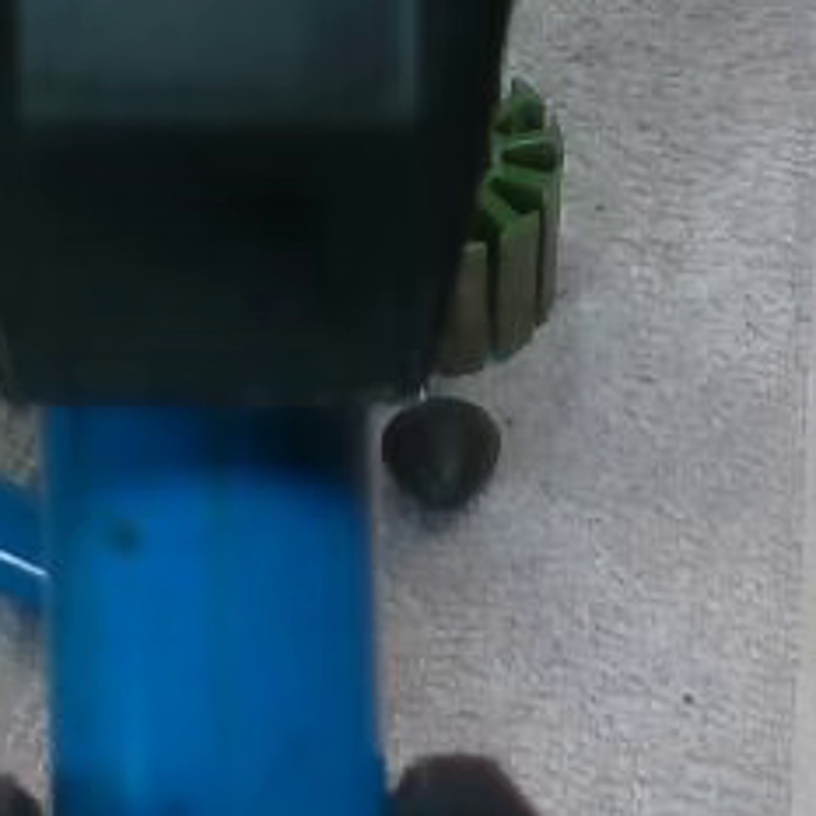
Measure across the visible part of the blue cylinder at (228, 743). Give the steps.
True span ≈ 1.4 cm
Opposite edges: (53, 749), (375, 739)
Span in the image = √((375 − 53)² + (749 − 739)²) = 322 px
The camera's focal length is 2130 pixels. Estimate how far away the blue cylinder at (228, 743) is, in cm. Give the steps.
Distance from the camera = focal length × true span ÷ span in the image = 2130 × 1.4 ÷ 322 = 9.3 cm
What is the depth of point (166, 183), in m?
0.087
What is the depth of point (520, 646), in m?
0.346
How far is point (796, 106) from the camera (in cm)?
39.6
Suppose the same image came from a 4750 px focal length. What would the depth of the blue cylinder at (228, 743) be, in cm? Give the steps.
Distance from the camera = focal length × true span ÷ span in the image = 4750 × 1.4 ÷ 322 = 20.7 cm
